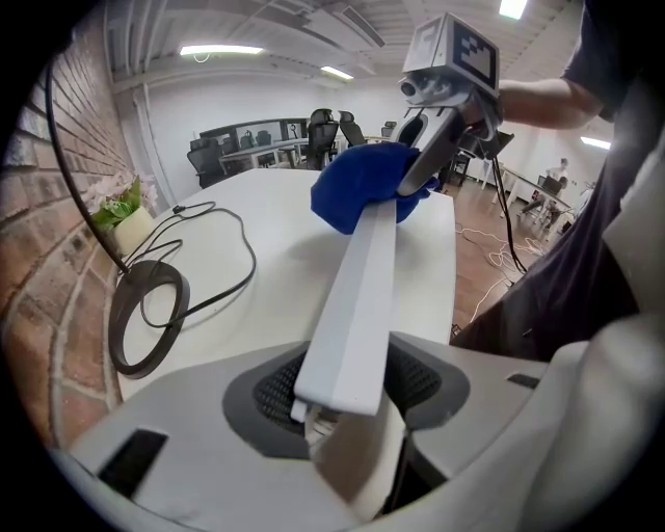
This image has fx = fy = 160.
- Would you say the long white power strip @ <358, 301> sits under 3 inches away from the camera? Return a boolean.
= false
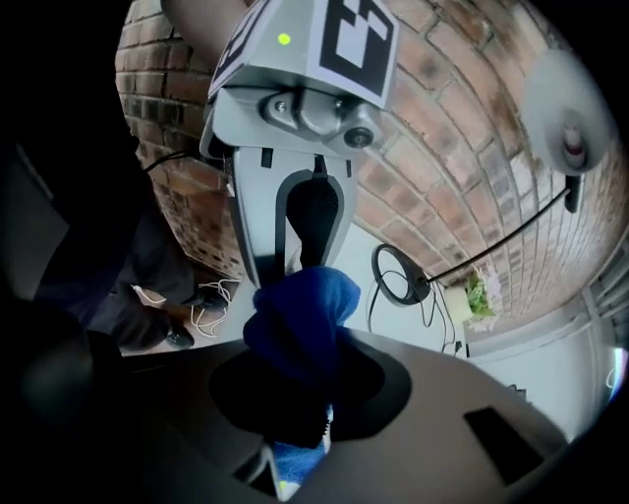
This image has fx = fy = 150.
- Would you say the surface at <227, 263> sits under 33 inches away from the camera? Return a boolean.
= true
